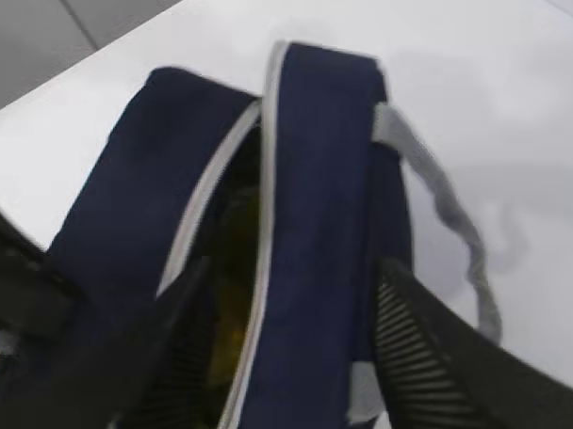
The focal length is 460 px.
Query: Could you tell me how far apart the spot at pixel (x=163, y=371) and the spot at pixel (x=99, y=67) really are (centimetres)? Round it.
Result: 54cm
Query: How far off is the spot at pixel (x=540, y=225) from whoever took this picture (centimetres)? Round it.
Result: 38cm
Query: In this picture, how far from the camera is the spot at pixel (x=99, y=67) (centimetres)? Round it.
Result: 54cm
